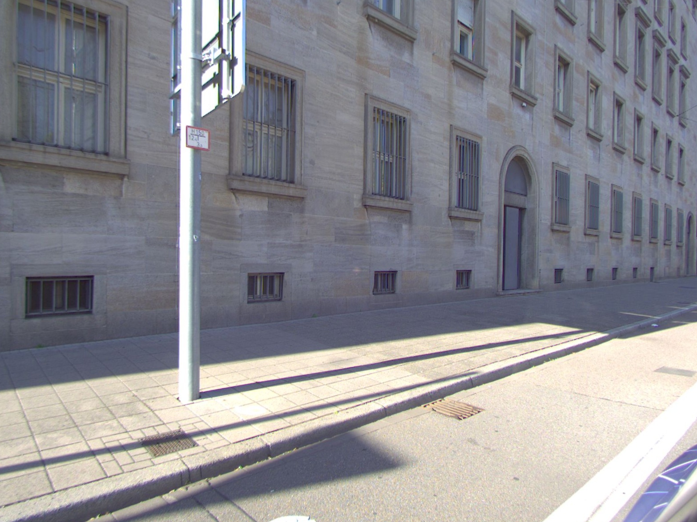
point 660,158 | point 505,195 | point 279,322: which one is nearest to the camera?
point 279,322

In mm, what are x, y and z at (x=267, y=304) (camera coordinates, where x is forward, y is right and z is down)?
(8073, -1494, 767)

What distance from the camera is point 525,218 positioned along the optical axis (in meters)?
16.1

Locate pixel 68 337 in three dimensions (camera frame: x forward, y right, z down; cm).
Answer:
(579, -382, 101)

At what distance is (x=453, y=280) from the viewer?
40.4 ft

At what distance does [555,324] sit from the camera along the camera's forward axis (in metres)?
9.34

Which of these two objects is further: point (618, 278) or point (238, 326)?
point (618, 278)

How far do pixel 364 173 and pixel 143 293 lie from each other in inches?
211

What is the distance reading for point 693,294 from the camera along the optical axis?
58.3 feet

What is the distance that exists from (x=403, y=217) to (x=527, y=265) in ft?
24.2

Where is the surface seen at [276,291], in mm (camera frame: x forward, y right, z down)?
(8546, -1413, 573)

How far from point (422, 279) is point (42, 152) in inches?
335

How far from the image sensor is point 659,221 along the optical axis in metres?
26.5

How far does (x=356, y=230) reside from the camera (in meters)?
9.70

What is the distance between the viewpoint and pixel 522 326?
8.92 meters

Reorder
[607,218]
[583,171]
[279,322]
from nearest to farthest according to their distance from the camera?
1. [279,322]
2. [583,171]
3. [607,218]

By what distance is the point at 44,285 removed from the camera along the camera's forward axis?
5.76m

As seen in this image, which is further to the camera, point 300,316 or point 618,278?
point 618,278

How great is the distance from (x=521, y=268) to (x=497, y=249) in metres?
2.71

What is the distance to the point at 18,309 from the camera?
5.42 metres

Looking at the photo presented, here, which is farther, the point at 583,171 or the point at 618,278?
the point at 618,278

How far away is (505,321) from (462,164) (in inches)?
191

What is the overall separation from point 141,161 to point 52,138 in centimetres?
118
